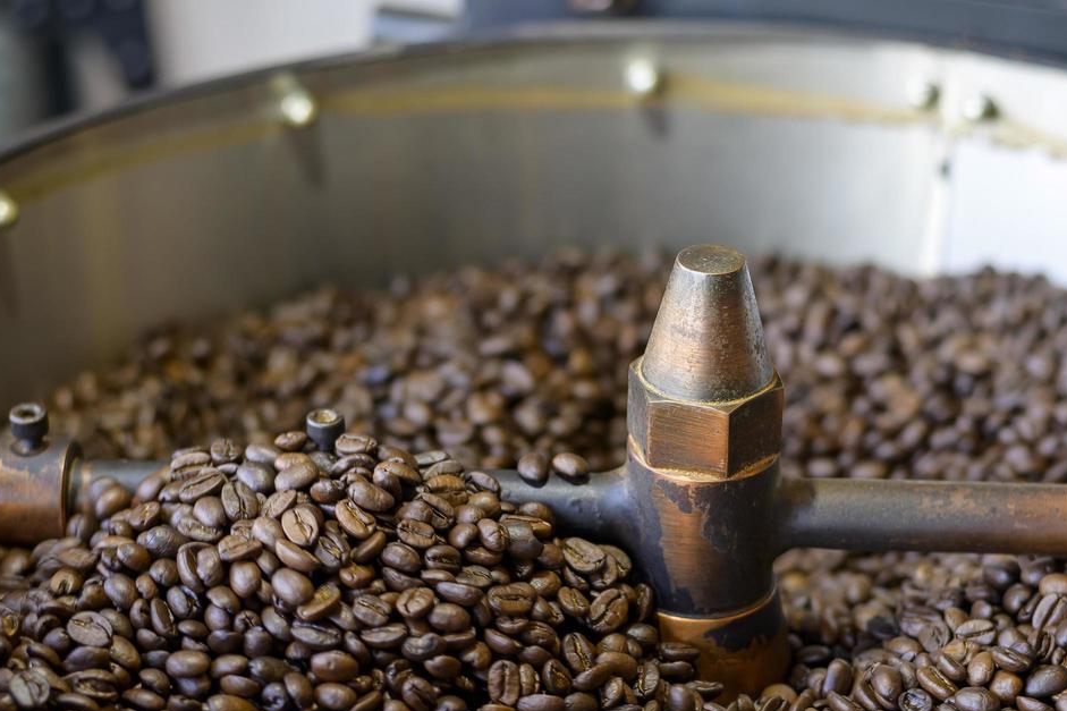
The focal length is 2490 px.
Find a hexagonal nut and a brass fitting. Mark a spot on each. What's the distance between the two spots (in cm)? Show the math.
Hexagonal nut: pixel (708, 431), depth: about 62.3 cm
Brass fitting: pixel (709, 470), depth: about 62.9 cm
Difference in the image plane: about 0.9 cm
Depth difference = 62.9 - 62.3 = 0.6 cm
Distance = sqrt(difference in the image plane^2 + depth difference^2) = sqrt(0.9^2 + 0.6^2) = 1.1 cm
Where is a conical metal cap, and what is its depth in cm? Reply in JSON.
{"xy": [708, 330], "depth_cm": 61.8}
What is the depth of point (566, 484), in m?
0.657
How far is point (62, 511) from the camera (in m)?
0.662
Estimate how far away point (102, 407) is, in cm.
77.7
